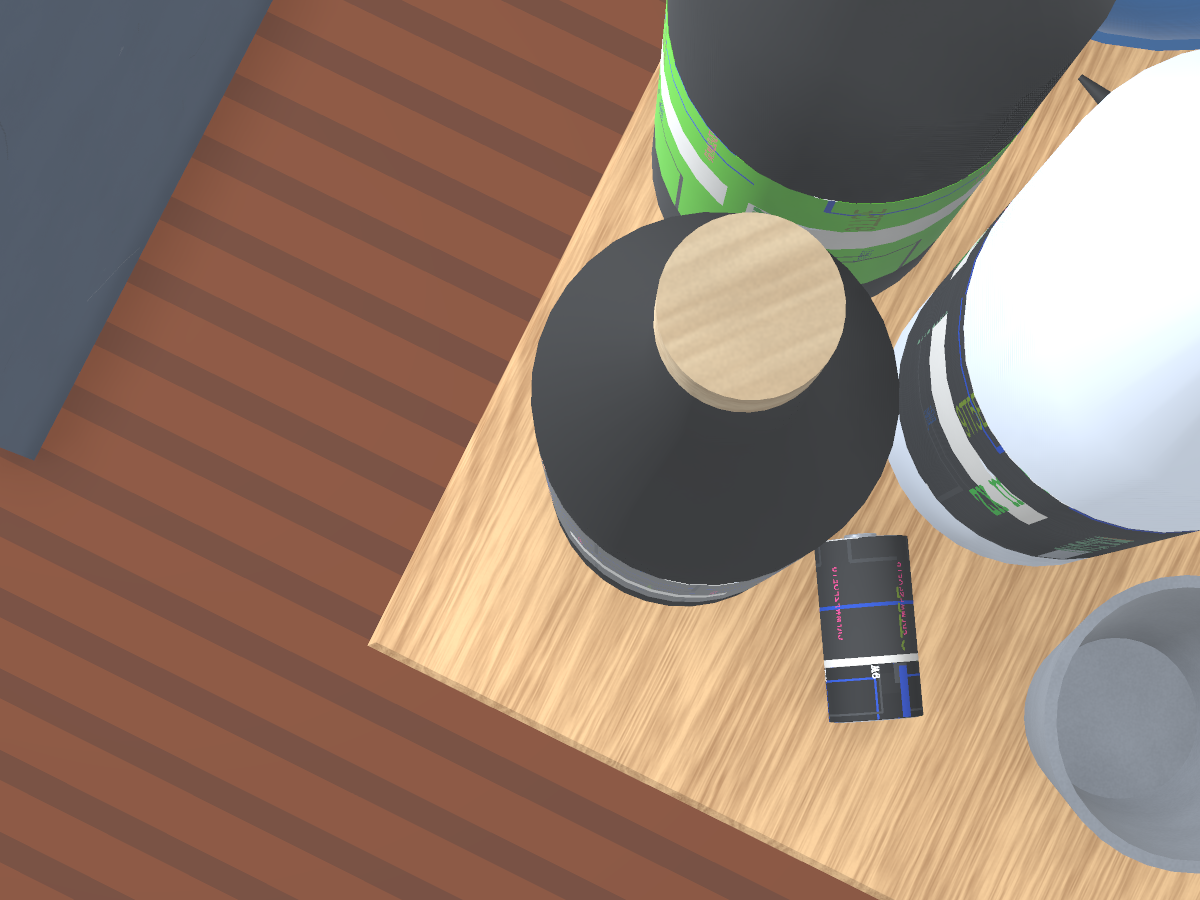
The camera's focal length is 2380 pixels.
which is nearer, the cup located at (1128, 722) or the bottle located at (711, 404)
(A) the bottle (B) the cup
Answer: (A) the bottle
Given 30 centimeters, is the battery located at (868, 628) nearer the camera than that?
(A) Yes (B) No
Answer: (B) No
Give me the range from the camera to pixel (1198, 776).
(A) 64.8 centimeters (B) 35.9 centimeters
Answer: (A) 64.8 centimeters
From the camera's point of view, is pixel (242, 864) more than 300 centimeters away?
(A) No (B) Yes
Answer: (A) No
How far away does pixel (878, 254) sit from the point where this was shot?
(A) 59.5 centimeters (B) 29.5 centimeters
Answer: (A) 59.5 centimeters
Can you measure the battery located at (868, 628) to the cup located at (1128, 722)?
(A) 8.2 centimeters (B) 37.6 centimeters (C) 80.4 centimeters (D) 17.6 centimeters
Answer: (A) 8.2 centimeters
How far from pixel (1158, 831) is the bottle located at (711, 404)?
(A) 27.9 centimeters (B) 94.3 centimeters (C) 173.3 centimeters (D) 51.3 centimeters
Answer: (A) 27.9 centimeters
